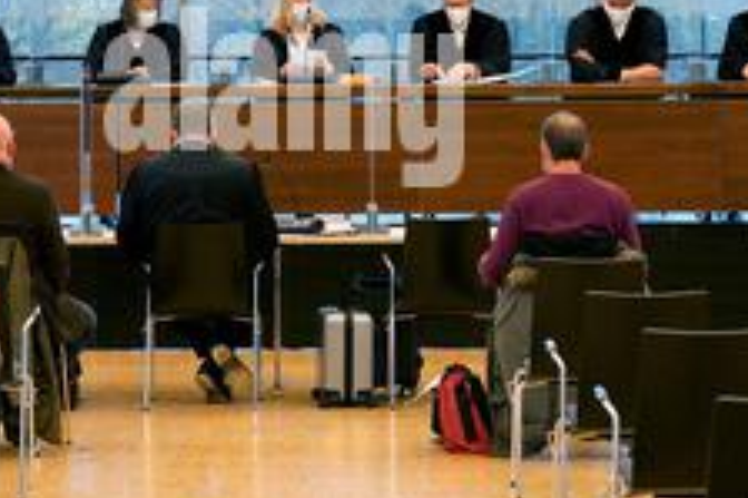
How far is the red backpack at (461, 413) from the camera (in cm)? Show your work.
Opposite edges: (461, 363), (461, 452)
Physical span ~ 33.7 cm
Apparent span = 452 - 363 = 89 px
Focal length ~ 2640 px
Distance from the camera = focal length * physical span / apparent span = 2640 * 33.7 / 89 = 999.6 cm
